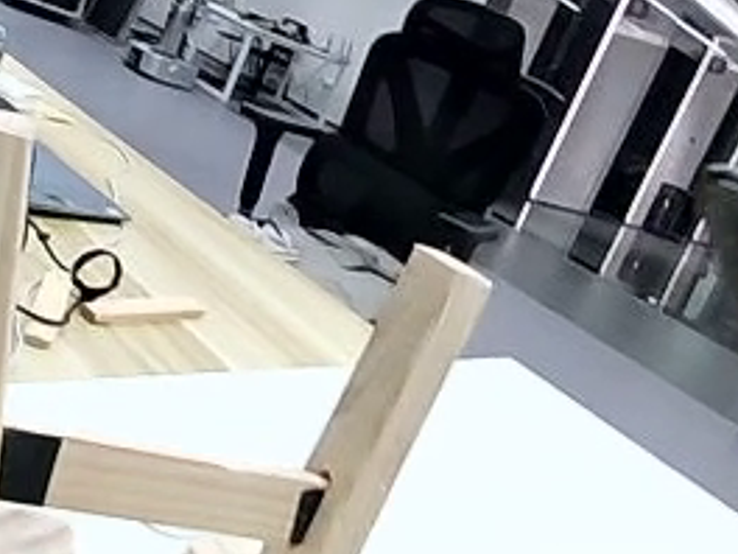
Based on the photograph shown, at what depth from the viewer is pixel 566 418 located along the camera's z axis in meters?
1.005

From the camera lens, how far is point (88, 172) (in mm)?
1095

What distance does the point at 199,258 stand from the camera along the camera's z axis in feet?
3.185

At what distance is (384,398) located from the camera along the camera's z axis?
0.297 meters

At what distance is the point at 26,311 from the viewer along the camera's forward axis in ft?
2.181

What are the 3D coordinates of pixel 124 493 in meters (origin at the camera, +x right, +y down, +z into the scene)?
(-0.078, 0.067, 0.273)

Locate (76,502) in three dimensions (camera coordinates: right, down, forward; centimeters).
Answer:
(-9.1, 6.9, 26.9)

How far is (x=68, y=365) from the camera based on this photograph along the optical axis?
62.6 cm

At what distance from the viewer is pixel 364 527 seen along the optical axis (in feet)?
0.990

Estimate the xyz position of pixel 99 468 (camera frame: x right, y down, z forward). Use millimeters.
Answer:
(-84, 59, 268)

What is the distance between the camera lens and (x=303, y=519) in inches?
11.79

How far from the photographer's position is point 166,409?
62.9cm
